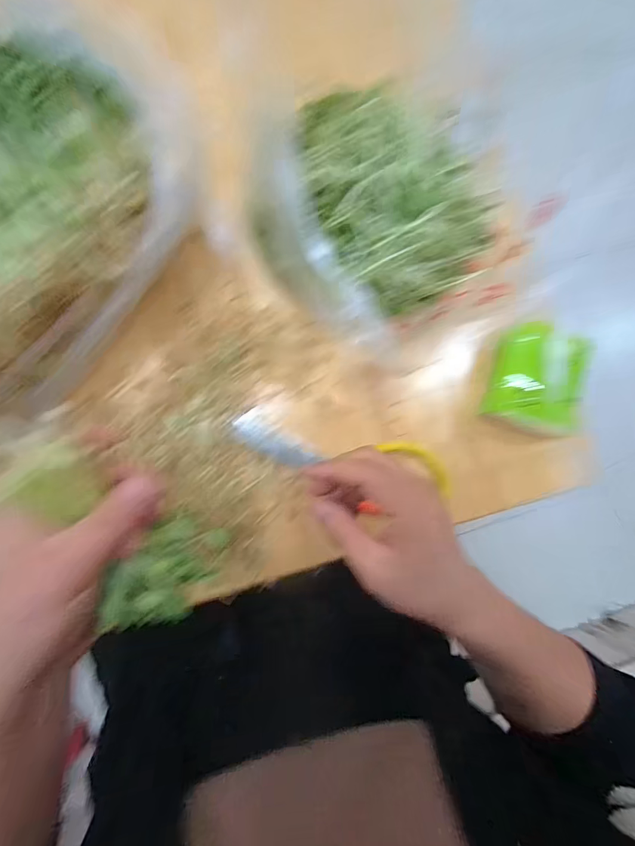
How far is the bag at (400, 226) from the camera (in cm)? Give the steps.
Edges: (306, 103), (441, 329)
Real size ≈ 24.4 cm
Size in the image = sqrt((441 - 306)^2 + (329 - 103)^2) = 263 px
Focal length ≈ 380 px
Distance from the camera = focal length * real size / size in the image = 380 * 24.4 / 263 = 35.3 cm
